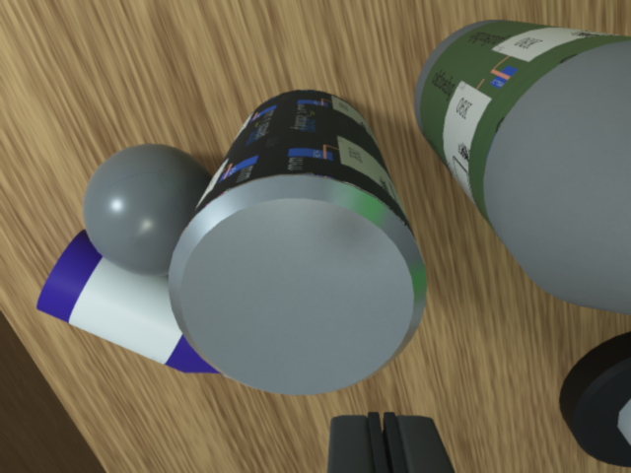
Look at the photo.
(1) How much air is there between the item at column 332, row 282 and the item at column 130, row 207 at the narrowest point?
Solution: around 5 mm
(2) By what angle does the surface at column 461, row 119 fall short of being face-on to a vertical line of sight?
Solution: around 90 deg
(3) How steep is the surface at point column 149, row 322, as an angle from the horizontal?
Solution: around 22 deg
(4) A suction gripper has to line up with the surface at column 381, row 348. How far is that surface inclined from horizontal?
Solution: around 0 deg
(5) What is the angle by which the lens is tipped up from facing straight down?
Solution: around 26 deg
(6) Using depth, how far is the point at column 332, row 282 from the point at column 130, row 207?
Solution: around 100 mm
